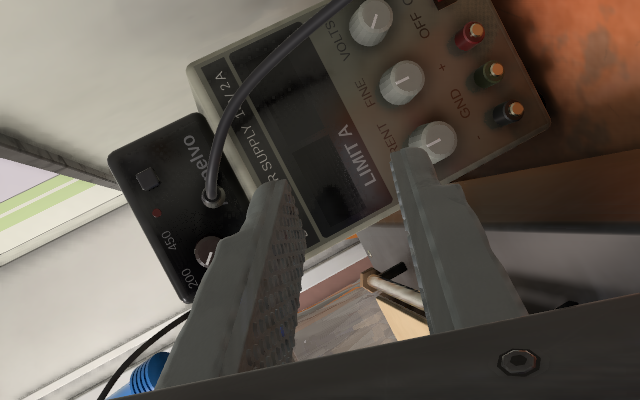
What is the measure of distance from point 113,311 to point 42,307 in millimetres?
127

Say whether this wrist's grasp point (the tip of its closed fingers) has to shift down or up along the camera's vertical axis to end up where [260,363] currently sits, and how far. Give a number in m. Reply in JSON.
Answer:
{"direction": "down", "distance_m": 0.032}

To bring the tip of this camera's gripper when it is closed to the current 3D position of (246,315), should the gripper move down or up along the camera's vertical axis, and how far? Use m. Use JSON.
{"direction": "down", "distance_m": 0.023}

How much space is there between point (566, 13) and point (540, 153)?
3.40 inches

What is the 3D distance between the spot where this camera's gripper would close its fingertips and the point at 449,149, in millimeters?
74

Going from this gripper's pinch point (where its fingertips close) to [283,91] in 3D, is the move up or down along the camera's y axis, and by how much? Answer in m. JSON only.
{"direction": "up", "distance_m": 0.046}

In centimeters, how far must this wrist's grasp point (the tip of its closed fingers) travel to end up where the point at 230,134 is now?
7.7

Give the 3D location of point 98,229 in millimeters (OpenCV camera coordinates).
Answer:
(-420, 56, 1086)

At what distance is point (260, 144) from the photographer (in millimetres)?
243

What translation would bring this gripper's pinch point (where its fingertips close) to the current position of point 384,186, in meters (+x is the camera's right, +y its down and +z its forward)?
(0.020, -0.005, 0.065)

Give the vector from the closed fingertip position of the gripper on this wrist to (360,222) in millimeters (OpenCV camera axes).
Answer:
(9, 10, 63)

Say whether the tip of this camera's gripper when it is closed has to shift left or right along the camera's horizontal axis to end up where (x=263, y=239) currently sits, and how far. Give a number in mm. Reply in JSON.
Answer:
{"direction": "left", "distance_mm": 23}

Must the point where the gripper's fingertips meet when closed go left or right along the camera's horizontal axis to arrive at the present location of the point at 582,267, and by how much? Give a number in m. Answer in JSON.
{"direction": "right", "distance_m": 0.070}

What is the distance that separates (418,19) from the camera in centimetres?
25.6

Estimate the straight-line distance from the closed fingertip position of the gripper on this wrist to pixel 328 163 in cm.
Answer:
6.3

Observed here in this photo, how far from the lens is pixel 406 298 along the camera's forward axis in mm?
294

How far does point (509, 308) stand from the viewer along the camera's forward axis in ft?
0.301

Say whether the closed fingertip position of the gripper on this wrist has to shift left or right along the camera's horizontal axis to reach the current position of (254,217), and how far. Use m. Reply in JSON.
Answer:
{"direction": "left", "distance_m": 0.027}

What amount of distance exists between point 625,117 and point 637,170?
52 millimetres

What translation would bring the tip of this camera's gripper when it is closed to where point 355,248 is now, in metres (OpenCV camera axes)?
(0.062, 0.097, 0.957)
